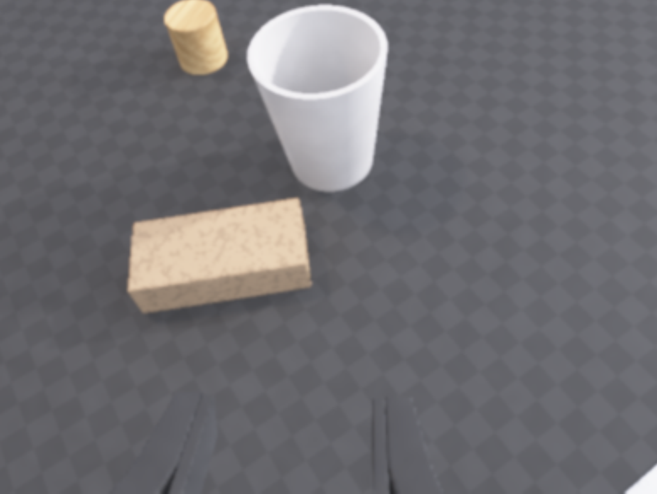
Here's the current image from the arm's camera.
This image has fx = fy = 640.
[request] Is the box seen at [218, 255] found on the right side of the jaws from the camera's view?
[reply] no
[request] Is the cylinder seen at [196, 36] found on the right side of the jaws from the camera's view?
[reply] no
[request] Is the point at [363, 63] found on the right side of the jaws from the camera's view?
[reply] yes
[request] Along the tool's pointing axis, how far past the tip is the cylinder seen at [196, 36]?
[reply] 14.8in
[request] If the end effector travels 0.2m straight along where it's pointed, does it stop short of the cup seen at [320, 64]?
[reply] yes
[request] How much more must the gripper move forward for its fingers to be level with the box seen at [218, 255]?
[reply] 8.9in
